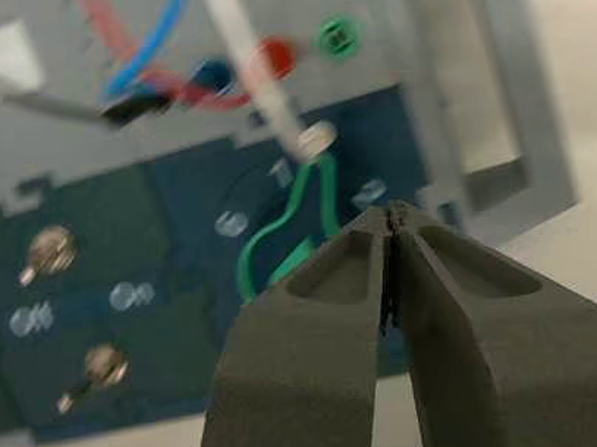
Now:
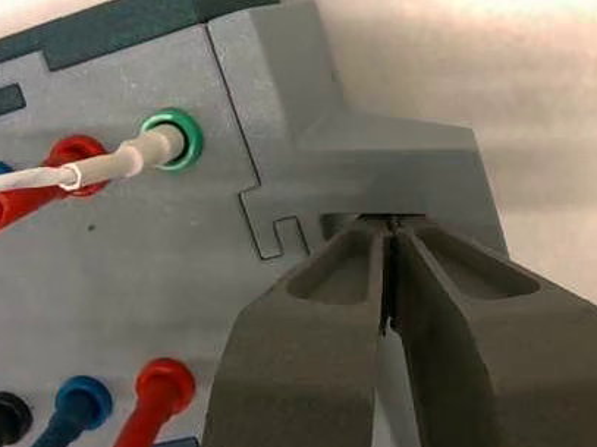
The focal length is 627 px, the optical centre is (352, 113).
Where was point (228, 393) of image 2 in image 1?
on the gripper
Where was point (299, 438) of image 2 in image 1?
on the gripper
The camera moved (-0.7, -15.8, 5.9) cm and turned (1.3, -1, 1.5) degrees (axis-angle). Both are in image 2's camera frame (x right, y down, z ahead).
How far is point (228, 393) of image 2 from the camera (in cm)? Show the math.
Match in image 1: it moves with the camera, so can't triangulate
Estimated depth ≈ 7.0 cm
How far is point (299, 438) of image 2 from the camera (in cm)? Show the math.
Match in image 1: it moves with the camera, so can't triangulate
Estimated depth ≈ 6.9 cm
